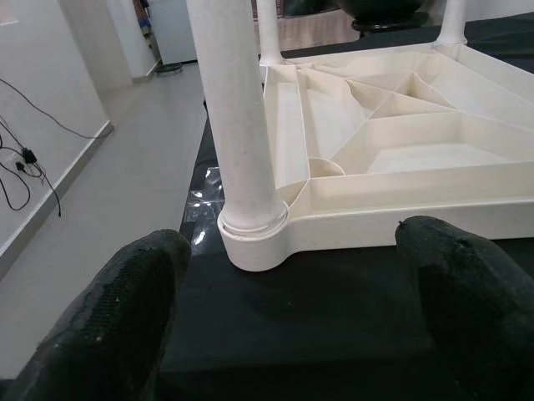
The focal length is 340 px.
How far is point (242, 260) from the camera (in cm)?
22.7
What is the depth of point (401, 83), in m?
0.475
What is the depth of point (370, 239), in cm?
23.4
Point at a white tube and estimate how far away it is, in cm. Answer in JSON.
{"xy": [254, 210], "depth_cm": 22.0}
